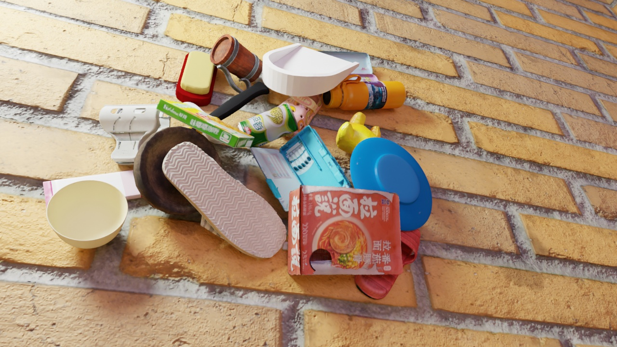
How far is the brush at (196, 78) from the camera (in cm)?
106.7
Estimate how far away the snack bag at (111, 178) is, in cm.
81.6
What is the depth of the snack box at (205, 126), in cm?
88.0
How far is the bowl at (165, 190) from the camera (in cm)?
82.1
